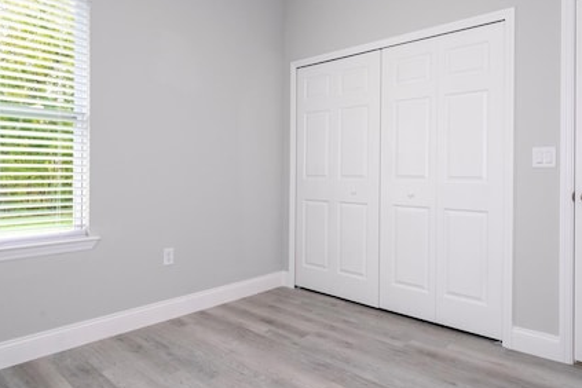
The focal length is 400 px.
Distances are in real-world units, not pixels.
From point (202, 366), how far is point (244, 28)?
268 cm

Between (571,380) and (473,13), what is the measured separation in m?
2.22

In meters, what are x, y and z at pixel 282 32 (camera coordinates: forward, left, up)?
(3.82, 0.08, 1.57)

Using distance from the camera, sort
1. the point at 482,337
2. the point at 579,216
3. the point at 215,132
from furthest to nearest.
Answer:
1. the point at 215,132
2. the point at 482,337
3. the point at 579,216

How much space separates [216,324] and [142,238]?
799 millimetres

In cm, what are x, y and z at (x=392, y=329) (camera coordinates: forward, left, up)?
(281, -70, -93)

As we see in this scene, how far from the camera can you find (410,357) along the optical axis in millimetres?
2389

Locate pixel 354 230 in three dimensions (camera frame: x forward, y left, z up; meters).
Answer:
(3.38, -0.53, -0.30)

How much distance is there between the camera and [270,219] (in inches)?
151

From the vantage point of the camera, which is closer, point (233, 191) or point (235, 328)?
point (235, 328)

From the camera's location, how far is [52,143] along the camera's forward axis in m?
2.45

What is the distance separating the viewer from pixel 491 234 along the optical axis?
101 inches

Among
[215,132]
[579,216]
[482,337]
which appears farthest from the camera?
[215,132]

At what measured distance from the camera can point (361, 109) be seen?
3259 millimetres

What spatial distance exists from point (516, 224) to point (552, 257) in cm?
26

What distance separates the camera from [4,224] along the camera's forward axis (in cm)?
231

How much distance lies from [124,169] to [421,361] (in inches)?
87.2

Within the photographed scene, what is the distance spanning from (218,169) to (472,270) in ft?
6.74

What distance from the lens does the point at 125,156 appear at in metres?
2.75

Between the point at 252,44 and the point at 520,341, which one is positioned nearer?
the point at 520,341

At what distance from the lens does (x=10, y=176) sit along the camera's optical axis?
2310 millimetres

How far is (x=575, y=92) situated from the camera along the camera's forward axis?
7.27ft

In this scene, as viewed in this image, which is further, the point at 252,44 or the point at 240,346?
the point at 252,44
